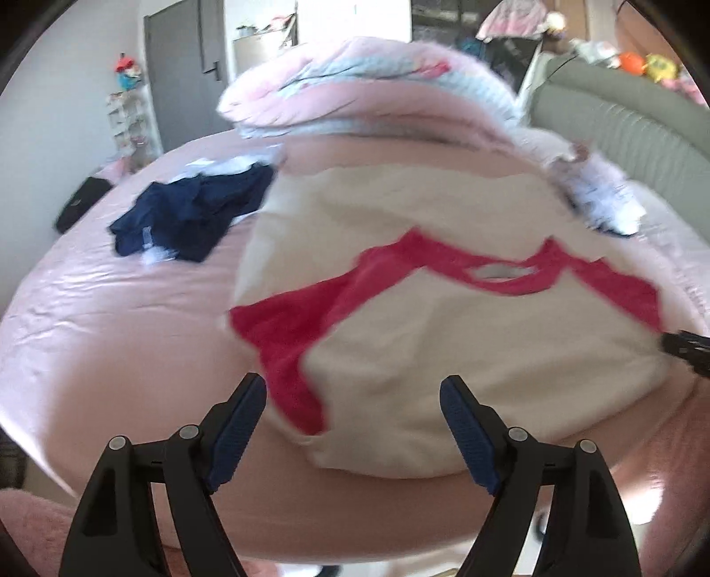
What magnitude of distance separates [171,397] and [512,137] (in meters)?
0.981

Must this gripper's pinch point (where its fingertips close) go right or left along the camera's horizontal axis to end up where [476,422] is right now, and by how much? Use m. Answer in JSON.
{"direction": "right", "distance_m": 0.040}

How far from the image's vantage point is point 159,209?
0.294 meters

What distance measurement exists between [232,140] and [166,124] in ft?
5.938

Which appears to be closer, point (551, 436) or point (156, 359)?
point (551, 436)

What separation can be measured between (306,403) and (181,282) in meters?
0.199

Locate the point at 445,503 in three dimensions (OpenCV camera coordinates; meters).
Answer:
(0.050, 0.108, 0.112)

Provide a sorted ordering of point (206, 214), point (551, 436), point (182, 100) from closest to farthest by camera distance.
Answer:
point (551, 436), point (206, 214), point (182, 100)

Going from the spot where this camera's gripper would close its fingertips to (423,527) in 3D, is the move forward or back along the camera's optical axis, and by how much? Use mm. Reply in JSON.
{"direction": "back", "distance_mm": 27}

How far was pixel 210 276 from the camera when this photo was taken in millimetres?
250

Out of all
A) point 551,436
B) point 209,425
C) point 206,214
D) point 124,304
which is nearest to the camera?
point 209,425

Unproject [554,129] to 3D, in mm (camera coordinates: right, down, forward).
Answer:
(1001, -861, 866)

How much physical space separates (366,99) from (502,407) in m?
0.787

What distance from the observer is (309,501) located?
116mm

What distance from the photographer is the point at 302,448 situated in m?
0.137

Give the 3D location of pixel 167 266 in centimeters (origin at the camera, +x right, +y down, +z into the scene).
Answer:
(-21.7, -4.3, 26.6)

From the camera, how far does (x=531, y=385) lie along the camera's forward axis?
0.148 meters

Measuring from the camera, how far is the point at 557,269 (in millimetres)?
230

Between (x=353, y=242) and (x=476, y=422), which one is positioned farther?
(x=353, y=242)

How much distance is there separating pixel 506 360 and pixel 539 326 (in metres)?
0.055

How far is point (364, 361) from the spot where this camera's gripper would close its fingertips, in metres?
0.024

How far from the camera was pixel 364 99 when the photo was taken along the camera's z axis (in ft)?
1.993

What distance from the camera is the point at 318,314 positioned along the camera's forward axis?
0.182m

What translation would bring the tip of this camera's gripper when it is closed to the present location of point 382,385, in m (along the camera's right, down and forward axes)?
(0.017, 0.011, 0.015)

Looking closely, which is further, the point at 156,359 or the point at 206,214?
the point at 206,214

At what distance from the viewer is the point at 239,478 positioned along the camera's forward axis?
0.401 feet

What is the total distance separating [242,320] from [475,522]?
0.606ft
